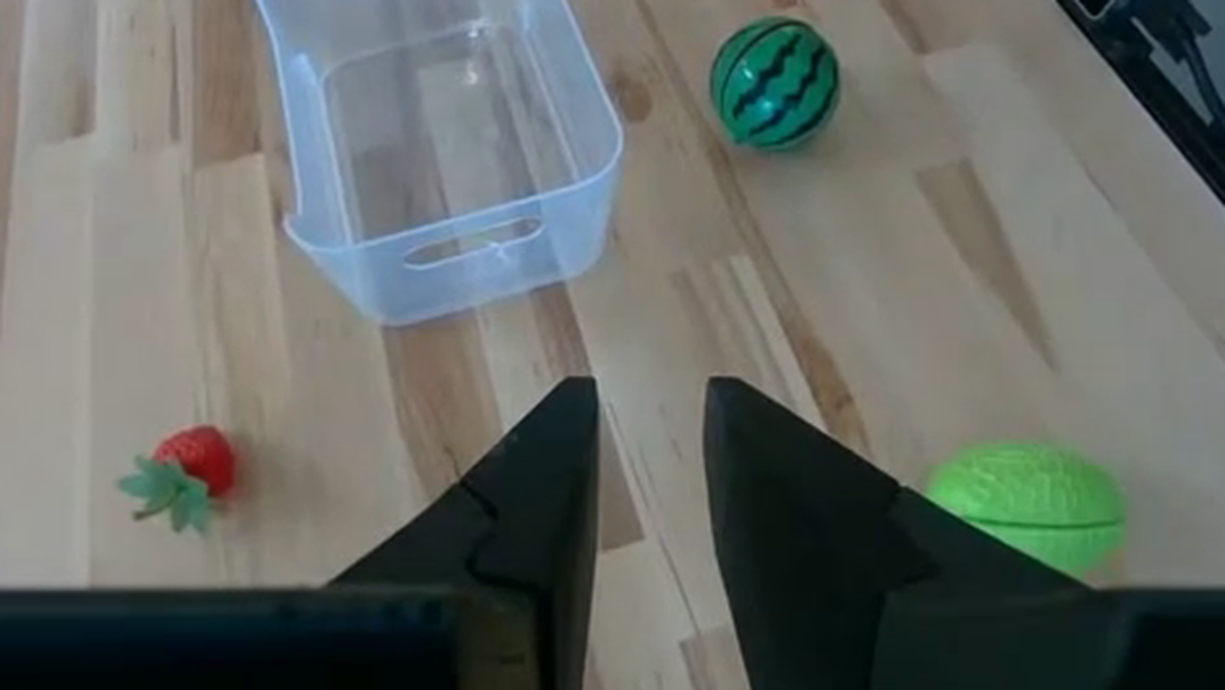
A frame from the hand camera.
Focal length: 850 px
Is the measured width of the striped watermelon below 3 cm? Reply YES or NO.
NO
Taking the tiny strawberry at column 184, row 466 as the fixed target, in which direction, right or left, must the tupperware travel within the frame?
left
For moving the tiny strawberry at column 184, row 466 to the tupperware, state the direction in the image: up or down.
up
To head to the tiny strawberry at column 184, row 466, should the striped watermelon move down or up in the image?
down
Given that the striped watermelon won't move, must the tupperware go left or right to reach it?
right
